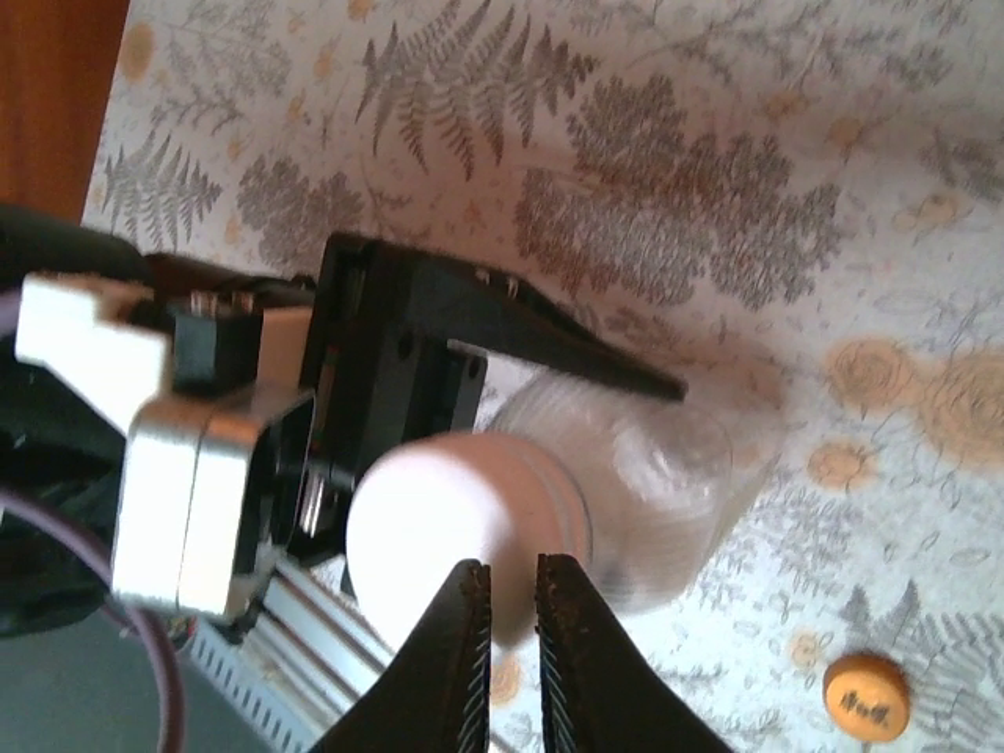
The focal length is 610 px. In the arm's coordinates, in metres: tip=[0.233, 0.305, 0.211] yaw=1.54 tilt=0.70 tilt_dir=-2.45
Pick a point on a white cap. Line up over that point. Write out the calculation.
White cap: pixel (447, 526)
Going straight down, the gripper lands at: (521, 584)
Offset right in the picture ≈ -0.012 m
Offset up in the picture ≈ 0.009 m
Picture right, in the arm's axes = (cos(yaw), sin(yaw)) = (cos(1.54), sin(1.54)) = (0.031, 1.000)
Picture up, in the arm's axes = (-sin(yaw), cos(yaw)) = (-1.000, 0.031)
Move = offset right × picture right + offset up × picture up = -0.012 × (0.031, 1.000) + 0.009 × (-1.000, 0.031) = (-0.009, -0.012) m
Goal = tip + move = (0.233, 0.305) + (-0.009, -0.012) = (0.224, 0.293) m
Distance to move = √((-0.009)² + (-0.012)²) = 0.015 m
Lined up to begin with (within 0.02 m)? 0.015 < 0.02, so yes
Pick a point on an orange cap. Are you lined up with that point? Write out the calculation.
Orange cap: pixel (866, 695)
Going straight down, the gripper lands at: (521, 584)
Offset right in the picture ≈ 0.049 m
Offset up in the picture ≈ -0.090 m
Picture right, in the arm's axes = (cos(yaw), sin(yaw)) = (cos(1.54), sin(1.54)) = (0.031, 1.000)
Picture up, in the arm's axes = (-sin(yaw), cos(yaw)) = (-1.000, 0.031)
Move = offset right × picture right + offset up × picture up = 0.049 × (0.031, 1.000) + (-0.090) × (-1.000, 0.031) = (0.092, 0.046) m
Goal = tip + move = (0.233, 0.305) + (0.092, 0.046) = (0.325, 0.351) m
Distance to move = √(0.092² + 0.046²) = 0.103 m
Lined up (within 0.02 m)? 0.103 ≥ 0.02, so no
